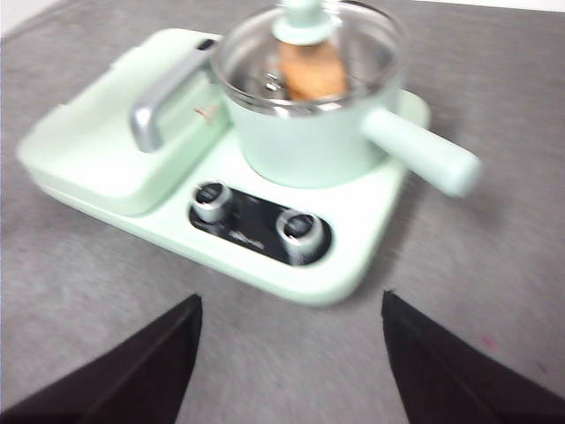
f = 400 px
What is the depth gap between the gripper fingertips and the potato @ x=311, y=72, along the approach direction only in centimetres? Answer in JSON.
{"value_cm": 23.8}

For alignment with the lid @ x=305, y=26, is a left correction of the hand required? Answer in JSON.
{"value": false}

find the forward offset of the lid @ x=305, y=26 from the fingertips along the tool axis
Measure in centimetres. Answer in JSON.
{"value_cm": 22.6}

Distance and direction, both horizontal and vertical, from the gripper's aim to the potato @ x=311, y=72 in centimetres? Answer in JSON. Use signs: + is right and down.
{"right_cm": 1.7, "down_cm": -5.9}

